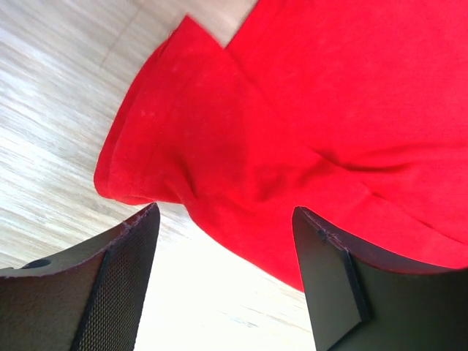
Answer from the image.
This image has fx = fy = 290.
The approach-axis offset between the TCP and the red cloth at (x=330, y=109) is 9 centimetres.
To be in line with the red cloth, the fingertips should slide 7 centimetres to the right.
